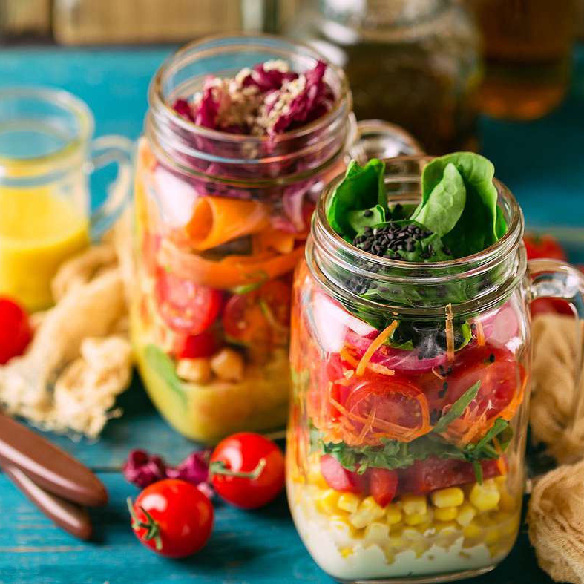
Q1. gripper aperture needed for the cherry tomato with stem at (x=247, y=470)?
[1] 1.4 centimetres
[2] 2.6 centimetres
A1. [2]

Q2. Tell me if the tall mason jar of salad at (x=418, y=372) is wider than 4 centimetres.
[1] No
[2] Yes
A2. [2]

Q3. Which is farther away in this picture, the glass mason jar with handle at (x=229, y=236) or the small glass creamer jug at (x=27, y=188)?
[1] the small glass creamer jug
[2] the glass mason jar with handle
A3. [1]

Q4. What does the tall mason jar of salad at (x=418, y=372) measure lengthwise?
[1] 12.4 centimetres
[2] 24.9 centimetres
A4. [1]

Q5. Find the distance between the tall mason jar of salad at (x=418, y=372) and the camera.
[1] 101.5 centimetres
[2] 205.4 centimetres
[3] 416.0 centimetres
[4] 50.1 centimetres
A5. [4]

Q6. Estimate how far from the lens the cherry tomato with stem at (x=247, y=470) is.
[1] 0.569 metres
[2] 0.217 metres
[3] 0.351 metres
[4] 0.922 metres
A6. [1]

